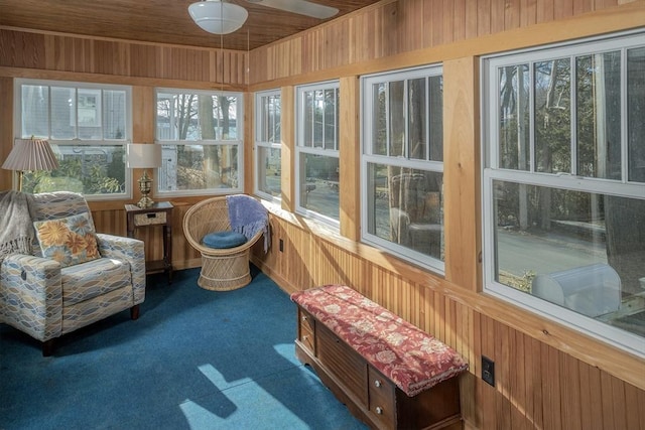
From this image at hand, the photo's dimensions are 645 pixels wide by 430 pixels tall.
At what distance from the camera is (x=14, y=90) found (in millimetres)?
4133

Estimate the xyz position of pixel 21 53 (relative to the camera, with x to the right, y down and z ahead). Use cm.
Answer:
(-282, -151, 411)

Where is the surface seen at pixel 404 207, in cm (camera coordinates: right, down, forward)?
(55, -5, 294)

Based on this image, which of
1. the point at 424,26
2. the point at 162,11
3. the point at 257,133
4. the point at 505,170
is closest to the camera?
the point at 505,170

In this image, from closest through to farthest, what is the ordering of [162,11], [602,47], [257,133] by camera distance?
[602,47], [162,11], [257,133]

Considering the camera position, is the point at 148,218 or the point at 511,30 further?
the point at 148,218

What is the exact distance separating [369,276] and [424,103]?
4.06 feet

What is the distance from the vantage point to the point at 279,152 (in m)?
4.75

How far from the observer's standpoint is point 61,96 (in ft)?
14.4

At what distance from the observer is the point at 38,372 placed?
2.86 meters

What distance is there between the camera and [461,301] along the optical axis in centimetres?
230

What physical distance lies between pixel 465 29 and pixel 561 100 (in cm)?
64

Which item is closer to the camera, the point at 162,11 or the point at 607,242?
the point at 607,242

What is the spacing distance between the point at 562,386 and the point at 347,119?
222 cm

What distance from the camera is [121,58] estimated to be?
4.55 meters

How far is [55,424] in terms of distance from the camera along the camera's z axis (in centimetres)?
233

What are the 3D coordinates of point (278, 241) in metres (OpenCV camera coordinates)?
(-0.46, 0.28, 4.62)

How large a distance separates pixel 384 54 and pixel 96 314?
9.31 feet

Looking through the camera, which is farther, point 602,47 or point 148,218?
point 148,218

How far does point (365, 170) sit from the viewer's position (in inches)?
128

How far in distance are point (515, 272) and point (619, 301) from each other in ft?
1.57

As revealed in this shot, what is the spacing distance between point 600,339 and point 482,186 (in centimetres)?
85

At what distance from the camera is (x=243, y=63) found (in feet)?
16.8
